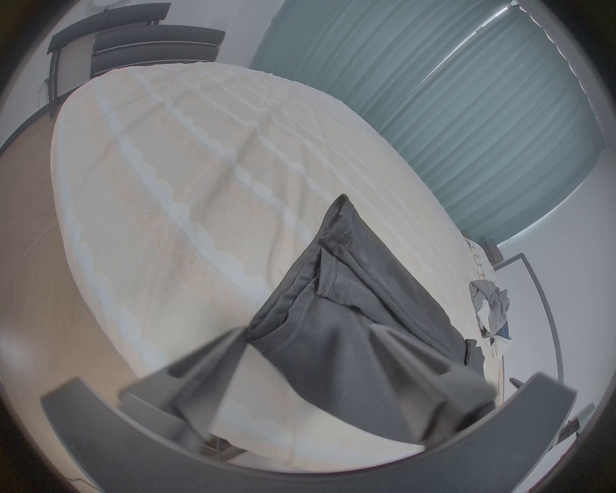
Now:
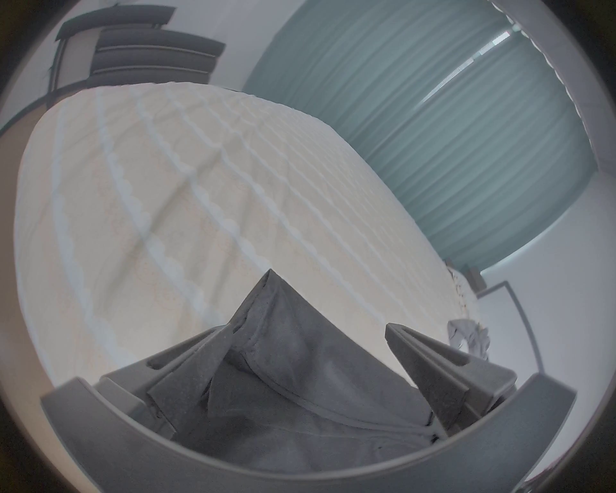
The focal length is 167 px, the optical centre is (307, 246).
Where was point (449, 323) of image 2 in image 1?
[471, 283]
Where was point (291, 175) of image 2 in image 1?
[326, 138]
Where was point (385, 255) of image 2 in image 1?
[412, 211]
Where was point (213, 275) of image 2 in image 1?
[295, 198]
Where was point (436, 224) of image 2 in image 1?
[452, 196]
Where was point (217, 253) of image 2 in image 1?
[293, 184]
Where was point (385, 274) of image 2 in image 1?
[415, 226]
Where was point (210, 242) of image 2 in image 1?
[286, 175]
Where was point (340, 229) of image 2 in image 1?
[374, 184]
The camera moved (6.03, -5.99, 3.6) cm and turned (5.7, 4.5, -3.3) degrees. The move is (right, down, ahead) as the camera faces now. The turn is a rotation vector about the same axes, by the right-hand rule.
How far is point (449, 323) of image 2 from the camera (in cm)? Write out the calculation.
Same point in image 1: (471, 283)
Lens distortion: too large to triangulate
Estimated depth ~ 48.3 cm
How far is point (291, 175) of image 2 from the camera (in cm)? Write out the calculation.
Same point in image 1: (326, 138)
Lens distortion: too large to triangulate
Estimated depth ~ 31.5 cm
